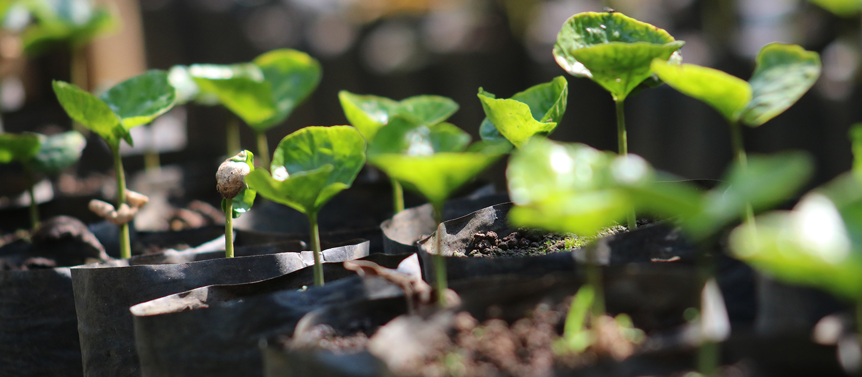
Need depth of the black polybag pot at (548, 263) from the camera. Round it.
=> 27 centimetres.
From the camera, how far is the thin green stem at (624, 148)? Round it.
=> 31 centimetres.
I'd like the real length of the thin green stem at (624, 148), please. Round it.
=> 5 centimetres.
